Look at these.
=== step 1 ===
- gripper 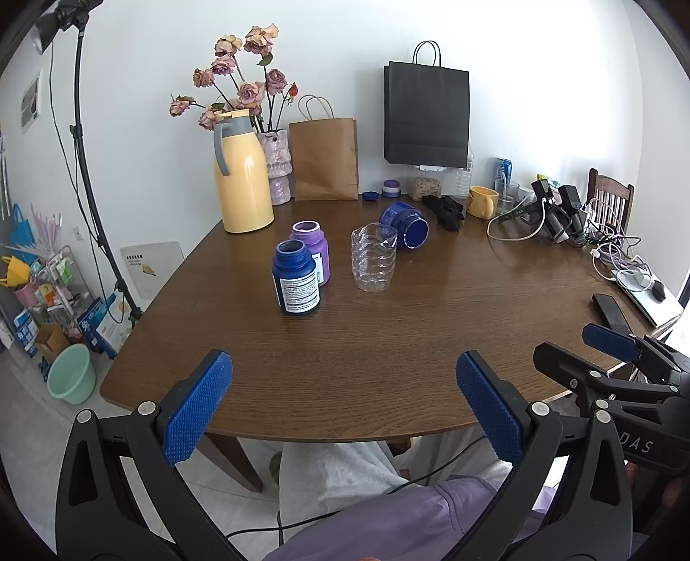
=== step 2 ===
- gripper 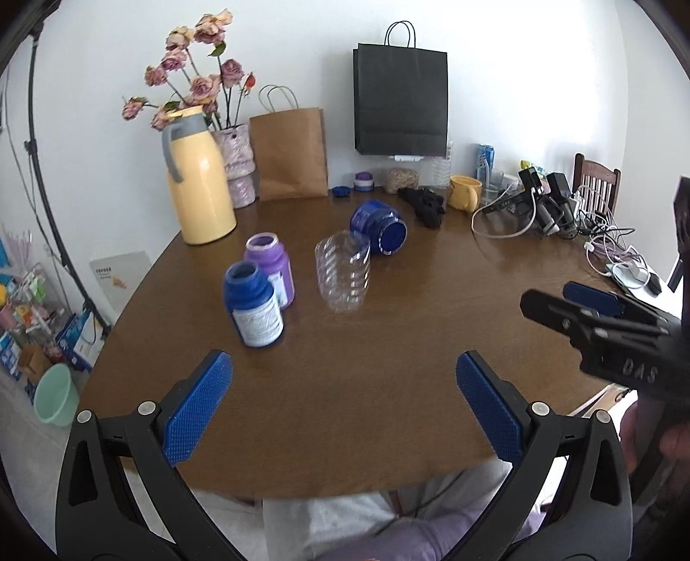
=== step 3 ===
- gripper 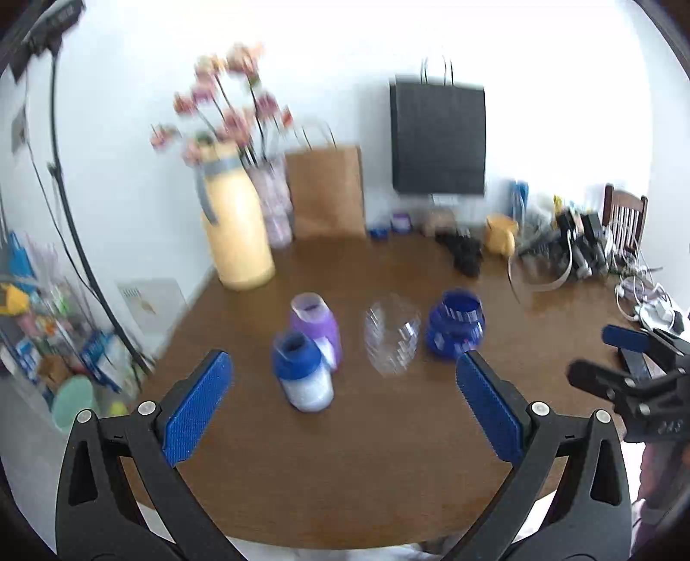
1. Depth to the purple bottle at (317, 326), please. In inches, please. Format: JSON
{"answer_in": 12.8}
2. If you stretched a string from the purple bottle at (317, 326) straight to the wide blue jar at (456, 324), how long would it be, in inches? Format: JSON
{"answer_in": 7.3}
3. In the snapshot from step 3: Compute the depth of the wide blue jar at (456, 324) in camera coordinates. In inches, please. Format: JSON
{"answer_in": 13.2}
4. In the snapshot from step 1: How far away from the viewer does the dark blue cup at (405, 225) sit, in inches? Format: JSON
{"answer_in": 19.2}
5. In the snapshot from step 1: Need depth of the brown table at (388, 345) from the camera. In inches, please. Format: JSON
{"answer_in": 13.0}
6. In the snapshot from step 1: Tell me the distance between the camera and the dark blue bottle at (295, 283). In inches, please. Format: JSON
{"answer_in": 13.7}
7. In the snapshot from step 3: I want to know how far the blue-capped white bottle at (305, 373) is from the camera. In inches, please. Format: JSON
{"answer_in": 10.9}
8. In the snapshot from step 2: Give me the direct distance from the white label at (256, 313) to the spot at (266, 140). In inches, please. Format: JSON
{"answer_in": 22.9}
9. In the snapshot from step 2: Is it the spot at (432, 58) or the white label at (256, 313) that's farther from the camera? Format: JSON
{"answer": "spot at (432, 58)"}
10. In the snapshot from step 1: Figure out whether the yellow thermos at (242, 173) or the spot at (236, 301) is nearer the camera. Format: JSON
{"answer": "spot at (236, 301)"}
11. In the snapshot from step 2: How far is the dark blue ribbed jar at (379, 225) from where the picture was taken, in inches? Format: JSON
{"answer_in": 17.0}
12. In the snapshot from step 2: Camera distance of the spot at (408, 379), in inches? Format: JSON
{"answer_in": 10.7}
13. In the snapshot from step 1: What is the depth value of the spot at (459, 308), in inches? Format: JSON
{"answer_in": 15.0}
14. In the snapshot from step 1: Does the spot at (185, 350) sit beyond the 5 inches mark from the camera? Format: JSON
{"answer": true}
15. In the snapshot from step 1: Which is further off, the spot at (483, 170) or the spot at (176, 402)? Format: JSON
{"answer": "spot at (483, 170)"}
